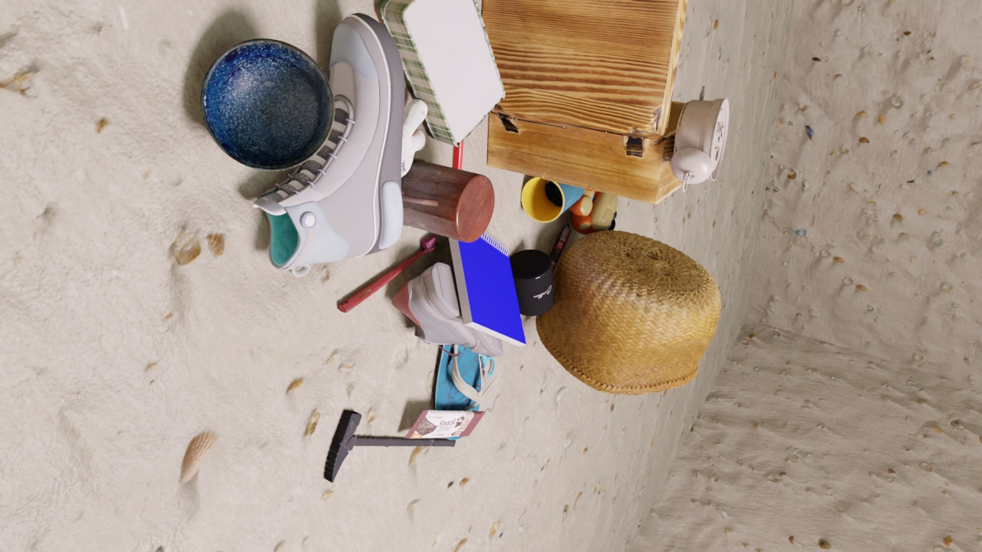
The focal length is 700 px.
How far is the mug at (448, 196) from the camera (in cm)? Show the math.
Edge pixels: (401, 190), (493, 212)
Real size across the line of sight: about 11.9 cm
Size in the image = sqrt((493 - 401)^2 + (212 - 190)^2) = 95 px
Distance from the camera = focal length * real size / size in the image = 700 * 11.9 / 95 = 87.7 cm
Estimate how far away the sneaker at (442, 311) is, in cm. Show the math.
Edge pixels: (435, 263), (498, 356)
Real size across the line of sight: about 16.1 cm
Size in the image = sqrt((498 - 435)^2 + (356 - 263)^2) = 112 px
Distance from the camera = focal length * real size / size in the image = 700 * 16.1 / 112 = 100.6 cm
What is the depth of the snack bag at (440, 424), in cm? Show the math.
Edge pixels: (405, 436), (484, 412)
Real size across the line of sight: about 12.9 cm
Size in the image = sqrt((484 - 405)^2 + (436 - 412)^2) = 83 px
Distance from the camera = focal length * real size / size in the image = 700 * 12.9 / 83 = 108.8 cm
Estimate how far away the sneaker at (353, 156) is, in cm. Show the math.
Edge pixels: (347, 16), (340, 261)
Real size across the line of sight: about 25.0 cm
Size in the image = sqrt((347 - 340)^2 + (261 - 16)^2) = 245 px
Distance from the camera = focal length * real size / size in the image = 700 * 25.0 / 245 = 71.4 cm
